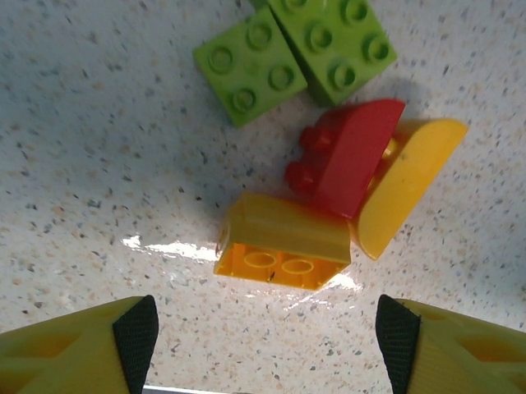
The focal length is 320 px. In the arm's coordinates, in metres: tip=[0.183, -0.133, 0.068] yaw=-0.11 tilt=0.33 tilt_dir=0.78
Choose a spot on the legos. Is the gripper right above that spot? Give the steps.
Legos: pixel (283, 246)
Going straight down, the gripper lands at: (248, 261)
Offset right in the picture ≈ 0.011 m
Offset up in the picture ≈ 0.010 m
Picture right, in the arm's axes = (cos(yaw), sin(yaw)) = (cos(-0.11), sin(-0.11)) = (0.994, -0.110)
Picture up, in the arm's axes = (-sin(yaw), cos(yaw)) = (0.110, 0.994)
Move = offset right · picture right + offset up · picture up = 0.011 · (0.994, -0.110) + 0.010 · (0.110, 0.994) = (0.012, 0.009) m
Target = tip + move = (0.183, -0.133) + (0.012, 0.009) = (0.195, -0.124) m
Distance to move = √(0.012² + 0.009²) = 0.015 m
Lined up (within 0.02 m)? 0.015 < 0.02, so yes
